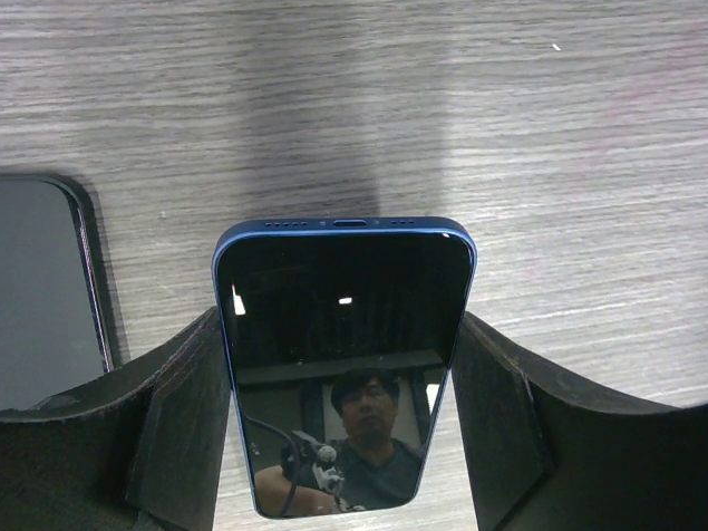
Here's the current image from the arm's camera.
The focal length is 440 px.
**how much further back is the point at [408, 360] compared to the point at [139, 499]
Report lengths in inches.**
2.4 in

**how much further back is the point at [245, 336] compared to the point at [556, 442]
Report lengths in inches.**
2.1 in

**how much further back is the point at [505, 298] compared to the point at [357, 37]
Report lengths in inches.**
1.5 in

**From the camera, how far is the point at [434, 339] in inches?**
5.2 in

**Find the real distance, not the image one, between the point at [245, 336] and the point at [434, 339]. Report lengths in inches.**
2.2 in

